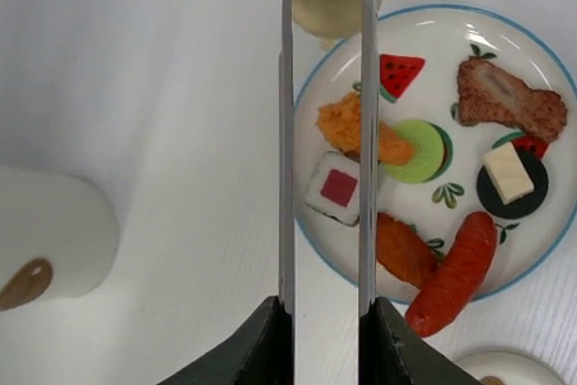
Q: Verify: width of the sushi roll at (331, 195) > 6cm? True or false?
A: false
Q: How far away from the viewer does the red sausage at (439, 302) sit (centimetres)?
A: 31.2
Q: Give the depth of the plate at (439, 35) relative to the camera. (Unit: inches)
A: 13.7
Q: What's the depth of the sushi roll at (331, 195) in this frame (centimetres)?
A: 34.2
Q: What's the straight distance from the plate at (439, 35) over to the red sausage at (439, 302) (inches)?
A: 7.3
